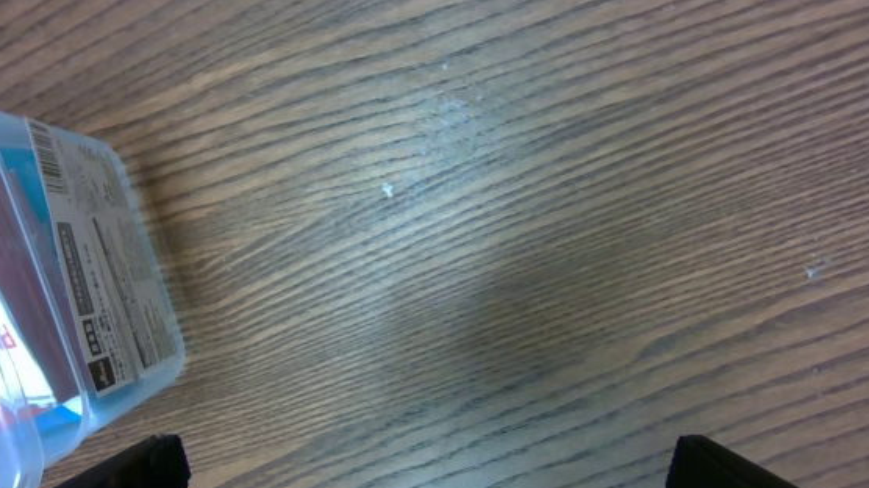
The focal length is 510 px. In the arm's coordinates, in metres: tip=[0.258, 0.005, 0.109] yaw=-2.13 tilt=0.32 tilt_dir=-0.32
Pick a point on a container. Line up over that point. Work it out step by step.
Container: at (55, 348)
Spot straight below the gripper: (443, 326)
Gap right in the picture ≈ -0.118 m
Gap up in the picture ≈ 0.005 m (measured in the arm's xy plane; from this camera angle, the point appears below the landing spot)
Picture right, in the arm's axes = (cos(yaw), sin(yaw)) = (cos(-2.13), sin(-2.13)) = (-0.531, -0.848)
Picture up, in the arm's axes = (-sin(yaw), cos(yaw)) = (0.848, -0.531)
Move = gap right × picture right + gap up × picture up = -0.118 × (-0.531, -0.848) + 0.005 × (0.848, -0.531) = (0.067, 0.097) m
Target = tip + move = (0.258, 0.005) + (0.067, 0.097) = (0.325, 0.102) m
Length of the move = √(0.067² + 0.097²) = 0.118 m
Lined up before moving (within 0.02 m)? 0.118 ≥ 0.02, so no
